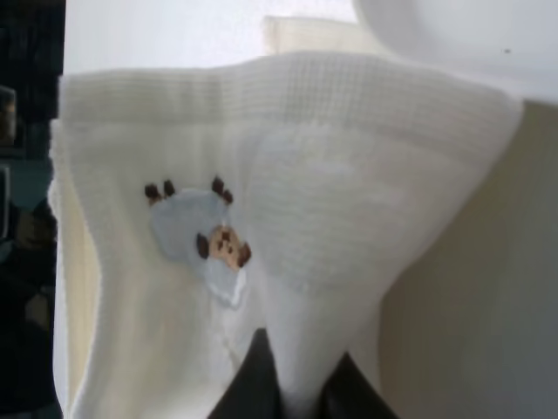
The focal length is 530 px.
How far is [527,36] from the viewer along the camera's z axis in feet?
0.37

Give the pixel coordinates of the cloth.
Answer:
[349, 219]

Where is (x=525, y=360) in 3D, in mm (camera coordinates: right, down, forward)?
(51, 31, 112)

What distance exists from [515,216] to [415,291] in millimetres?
34

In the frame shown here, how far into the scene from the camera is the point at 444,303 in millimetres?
130

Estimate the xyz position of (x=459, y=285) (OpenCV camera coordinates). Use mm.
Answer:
(42, 17, 126)

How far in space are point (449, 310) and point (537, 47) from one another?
6.1 centimetres

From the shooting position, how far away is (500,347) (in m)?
0.12

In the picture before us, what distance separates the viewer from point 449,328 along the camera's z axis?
0.13 m

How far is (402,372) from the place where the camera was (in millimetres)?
142

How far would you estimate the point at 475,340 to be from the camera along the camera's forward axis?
0.11m

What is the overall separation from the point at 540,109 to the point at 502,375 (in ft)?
0.17

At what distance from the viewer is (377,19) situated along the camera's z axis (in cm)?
14.4

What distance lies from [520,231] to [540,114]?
0.080 ft

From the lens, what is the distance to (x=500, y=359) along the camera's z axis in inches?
3.95
